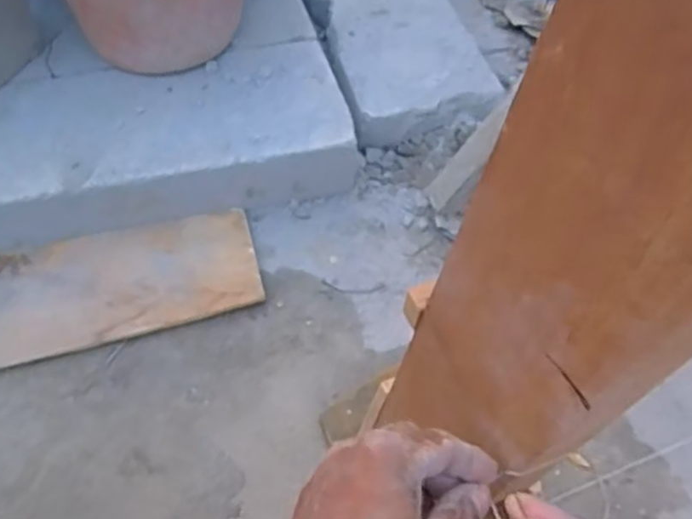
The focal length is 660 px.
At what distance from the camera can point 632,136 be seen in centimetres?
23.1

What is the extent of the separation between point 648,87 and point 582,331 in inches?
4.39

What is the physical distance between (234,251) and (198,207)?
75mm

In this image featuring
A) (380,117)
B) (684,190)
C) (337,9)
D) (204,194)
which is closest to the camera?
(684,190)

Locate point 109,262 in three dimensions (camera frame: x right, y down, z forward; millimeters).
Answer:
(-281, 4, 758)

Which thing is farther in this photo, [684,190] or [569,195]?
[569,195]

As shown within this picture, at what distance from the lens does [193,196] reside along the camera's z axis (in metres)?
0.785

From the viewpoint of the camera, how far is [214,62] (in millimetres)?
840

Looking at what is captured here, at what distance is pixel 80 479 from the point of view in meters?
0.645

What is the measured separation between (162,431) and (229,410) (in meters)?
0.072

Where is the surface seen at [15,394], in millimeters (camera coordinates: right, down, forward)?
(-350, 144, 675)

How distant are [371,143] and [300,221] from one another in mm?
150

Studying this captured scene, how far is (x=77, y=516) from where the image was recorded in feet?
2.060

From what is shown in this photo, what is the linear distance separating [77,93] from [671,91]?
748 mm

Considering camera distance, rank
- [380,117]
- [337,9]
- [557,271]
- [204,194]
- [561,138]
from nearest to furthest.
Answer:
[561,138], [557,271], [204,194], [380,117], [337,9]

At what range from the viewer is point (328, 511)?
31.8 centimetres

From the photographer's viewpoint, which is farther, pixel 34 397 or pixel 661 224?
pixel 34 397

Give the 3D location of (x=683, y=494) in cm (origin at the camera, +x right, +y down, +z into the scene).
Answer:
(32.8, 22.9, 73.1)

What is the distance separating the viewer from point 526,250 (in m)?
0.305

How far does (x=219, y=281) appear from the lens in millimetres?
764

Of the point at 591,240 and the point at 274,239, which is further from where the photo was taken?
the point at 274,239

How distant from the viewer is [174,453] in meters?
0.668
